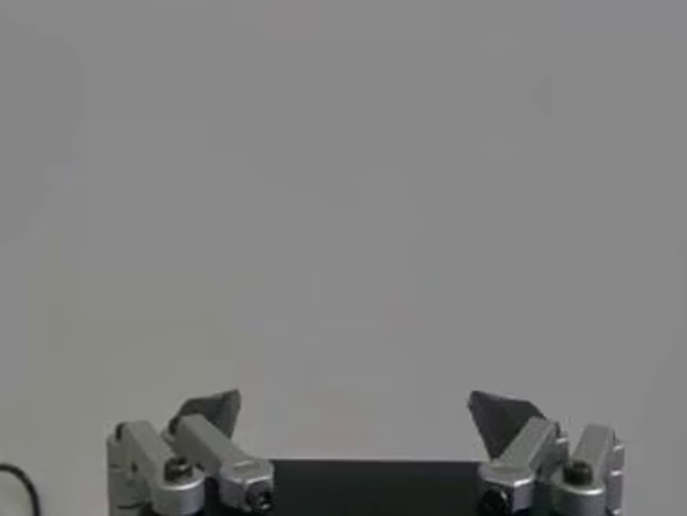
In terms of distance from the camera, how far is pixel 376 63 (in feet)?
1.378

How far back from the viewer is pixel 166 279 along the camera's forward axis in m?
0.485

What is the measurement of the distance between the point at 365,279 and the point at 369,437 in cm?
11.6

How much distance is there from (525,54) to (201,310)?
0.299 meters

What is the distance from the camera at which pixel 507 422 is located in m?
0.193

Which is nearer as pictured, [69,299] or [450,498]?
[450,498]

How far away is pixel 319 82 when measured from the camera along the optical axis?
1.425ft

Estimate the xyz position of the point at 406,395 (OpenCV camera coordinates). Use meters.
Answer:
(0.044, 0.097, 0.429)

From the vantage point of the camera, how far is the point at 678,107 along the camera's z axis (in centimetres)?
36.2

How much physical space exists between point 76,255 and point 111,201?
59 mm

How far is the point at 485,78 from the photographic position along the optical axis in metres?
0.396

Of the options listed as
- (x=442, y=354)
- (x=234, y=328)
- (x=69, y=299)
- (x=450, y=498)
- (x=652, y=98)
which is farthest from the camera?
(x=69, y=299)

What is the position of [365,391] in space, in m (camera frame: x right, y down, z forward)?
(0.016, 0.097, 0.438)

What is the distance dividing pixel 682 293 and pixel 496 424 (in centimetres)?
23.4

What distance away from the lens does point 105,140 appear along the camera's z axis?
0.497 meters

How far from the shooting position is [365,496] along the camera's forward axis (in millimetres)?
150

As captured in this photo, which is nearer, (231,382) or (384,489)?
(384,489)

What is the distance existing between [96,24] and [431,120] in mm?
298

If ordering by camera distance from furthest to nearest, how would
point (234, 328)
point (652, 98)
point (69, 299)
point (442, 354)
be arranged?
point (69, 299), point (234, 328), point (442, 354), point (652, 98)

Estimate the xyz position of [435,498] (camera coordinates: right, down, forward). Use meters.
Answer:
(0.023, 0.060, 0.150)

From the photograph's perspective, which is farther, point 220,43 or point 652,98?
point 220,43

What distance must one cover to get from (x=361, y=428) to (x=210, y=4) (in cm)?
34.0

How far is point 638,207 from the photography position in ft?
1.222
